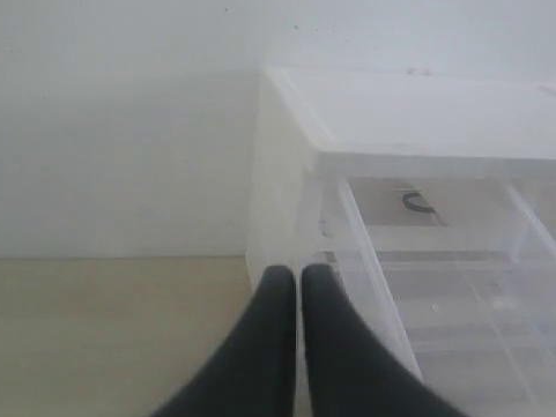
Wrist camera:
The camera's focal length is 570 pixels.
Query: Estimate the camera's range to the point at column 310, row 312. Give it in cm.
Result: Approximately 9.7 centimeters.
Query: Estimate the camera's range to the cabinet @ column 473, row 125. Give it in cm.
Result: Approximately 45.3 centimeters.
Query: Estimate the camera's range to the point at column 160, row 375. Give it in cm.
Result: Approximately 48.2 centimeters.
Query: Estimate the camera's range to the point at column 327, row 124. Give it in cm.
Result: Approximately 41.2 centimeters.
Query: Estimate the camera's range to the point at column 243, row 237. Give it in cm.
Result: Approximately 64.1 centimeters.
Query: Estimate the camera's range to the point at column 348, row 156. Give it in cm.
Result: Approximately 36.7 centimeters.
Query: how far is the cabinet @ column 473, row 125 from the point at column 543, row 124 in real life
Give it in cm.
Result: About 7.6 centimeters.
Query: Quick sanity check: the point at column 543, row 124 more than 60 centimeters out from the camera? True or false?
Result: false
